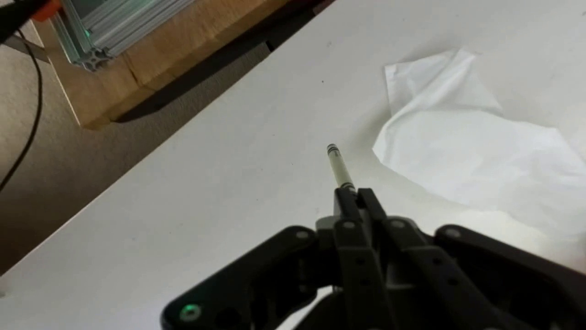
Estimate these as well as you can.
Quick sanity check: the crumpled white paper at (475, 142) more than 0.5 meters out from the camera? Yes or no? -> No
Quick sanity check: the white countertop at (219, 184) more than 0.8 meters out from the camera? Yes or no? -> No
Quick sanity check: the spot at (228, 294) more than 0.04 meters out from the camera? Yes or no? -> Yes
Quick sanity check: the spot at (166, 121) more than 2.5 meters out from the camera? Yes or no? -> No
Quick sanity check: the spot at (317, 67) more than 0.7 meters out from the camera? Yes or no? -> No
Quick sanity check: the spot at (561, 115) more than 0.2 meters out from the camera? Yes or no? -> Yes
